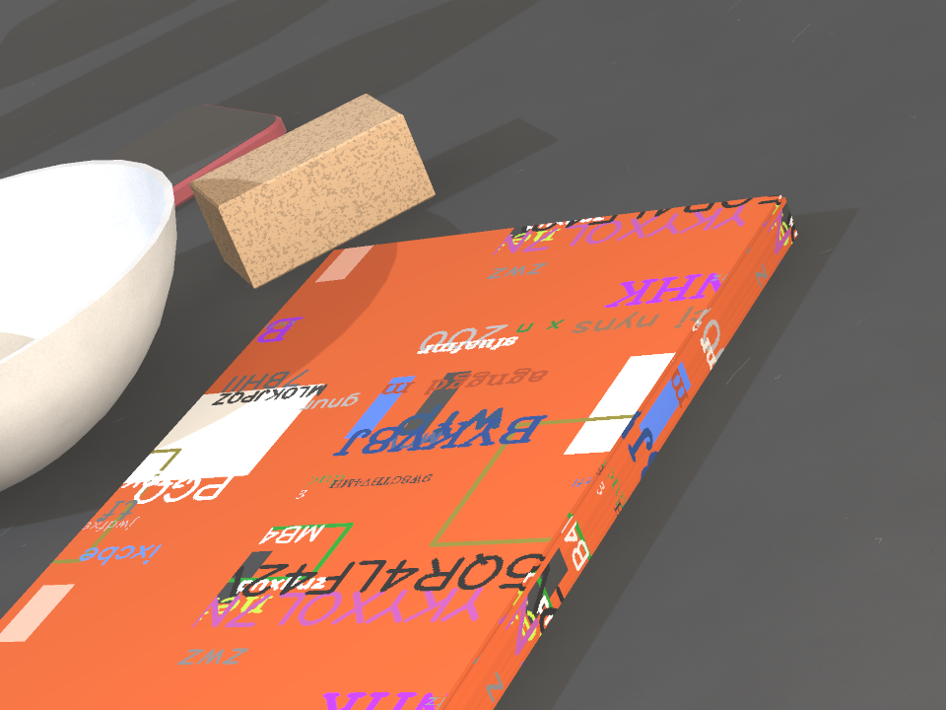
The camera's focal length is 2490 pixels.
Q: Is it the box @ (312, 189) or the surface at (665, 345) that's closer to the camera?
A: the surface at (665, 345)
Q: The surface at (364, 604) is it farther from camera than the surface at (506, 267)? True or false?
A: false
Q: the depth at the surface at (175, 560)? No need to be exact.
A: approximately 0.70 m
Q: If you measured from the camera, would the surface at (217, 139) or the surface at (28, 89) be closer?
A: the surface at (217, 139)
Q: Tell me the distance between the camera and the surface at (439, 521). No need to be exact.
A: approximately 0.67 m
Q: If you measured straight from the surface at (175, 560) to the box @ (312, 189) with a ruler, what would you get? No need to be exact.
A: approximately 0.22 m
